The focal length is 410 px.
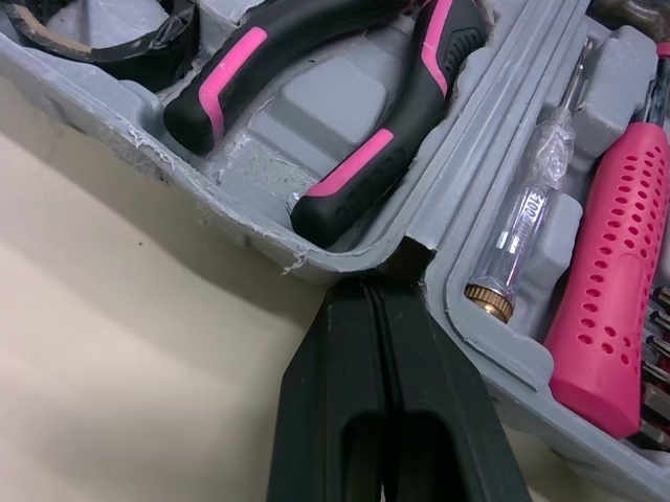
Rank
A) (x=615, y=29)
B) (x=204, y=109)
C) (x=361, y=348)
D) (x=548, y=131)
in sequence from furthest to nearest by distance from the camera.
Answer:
(x=615, y=29), (x=548, y=131), (x=204, y=109), (x=361, y=348)

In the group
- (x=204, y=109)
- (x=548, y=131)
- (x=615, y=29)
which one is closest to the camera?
(x=204, y=109)

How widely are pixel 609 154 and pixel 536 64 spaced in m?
0.035

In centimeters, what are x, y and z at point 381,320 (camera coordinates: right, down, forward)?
(0.8, 1.2, 7.3)

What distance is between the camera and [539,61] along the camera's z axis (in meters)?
0.125

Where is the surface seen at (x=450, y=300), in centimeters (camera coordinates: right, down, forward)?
(2.3, 1.0, 8.2)

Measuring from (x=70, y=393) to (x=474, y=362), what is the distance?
0.256ft

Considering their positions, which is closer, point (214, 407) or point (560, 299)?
point (214, 407)

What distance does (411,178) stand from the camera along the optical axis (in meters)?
0.098

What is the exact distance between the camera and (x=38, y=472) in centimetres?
7.3

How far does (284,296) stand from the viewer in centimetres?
9.4

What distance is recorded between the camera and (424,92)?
108 mm

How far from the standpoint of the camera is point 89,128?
85 mm

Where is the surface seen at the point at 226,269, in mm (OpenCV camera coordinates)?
(-25, 4, 93)

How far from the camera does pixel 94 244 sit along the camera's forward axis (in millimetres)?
88

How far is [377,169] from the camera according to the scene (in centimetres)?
9.4

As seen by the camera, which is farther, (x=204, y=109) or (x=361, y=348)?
(x=204, y=109)

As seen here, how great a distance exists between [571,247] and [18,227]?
0.131 metres

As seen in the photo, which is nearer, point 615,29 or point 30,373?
point 30,373

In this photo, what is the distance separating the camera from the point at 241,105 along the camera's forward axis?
0.098m

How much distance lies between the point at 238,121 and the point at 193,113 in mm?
17

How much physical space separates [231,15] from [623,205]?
0.115 m

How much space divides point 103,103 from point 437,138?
0.247ft
